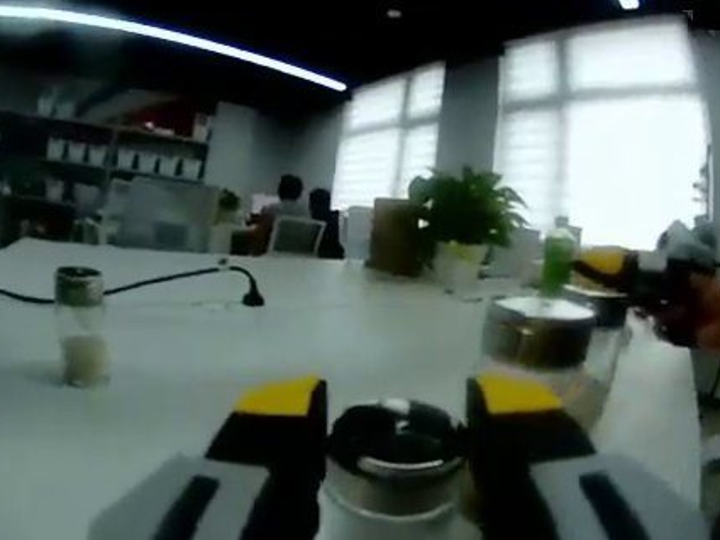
Operator: Could you estimate how far the seasoning bottle at pixel (393, 442) is from the camera (meters)? A rough figure will do.
Robot: 0.1 m
Operator: Need the closer of point (358, 166) and the white table at pixel (153, 398) to the camera.
[A] point (358, 166) [B] the white table at pixel (153, 398)
Robot: B
Operator: Tell me which of point (522, 181) and point (407, 347) is more distant from the lens.
[A] point (522, 181) [B] point (407, 347)
Robot: A
